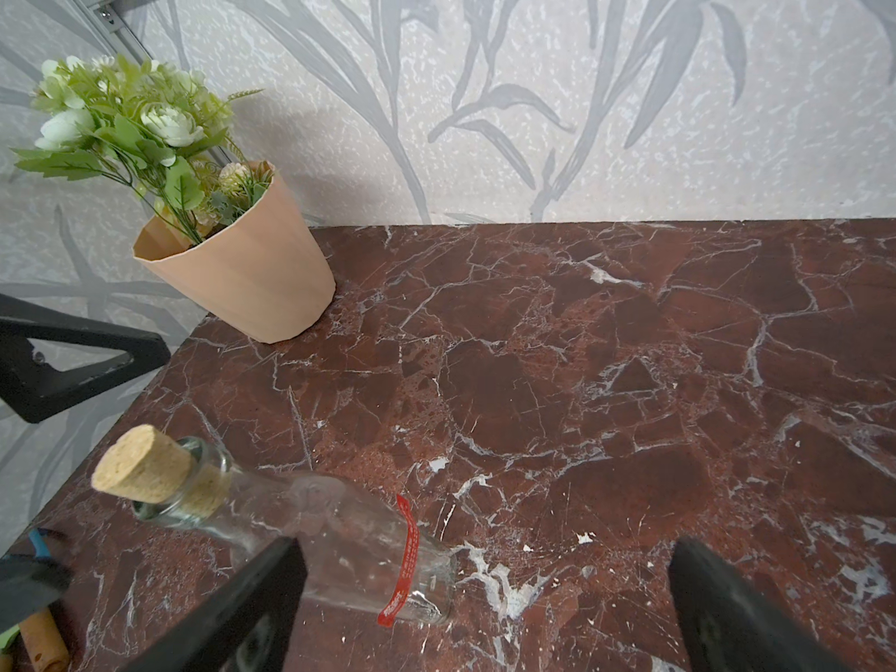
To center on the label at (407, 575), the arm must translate left.
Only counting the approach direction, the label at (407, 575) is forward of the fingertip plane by 3.1 inches.
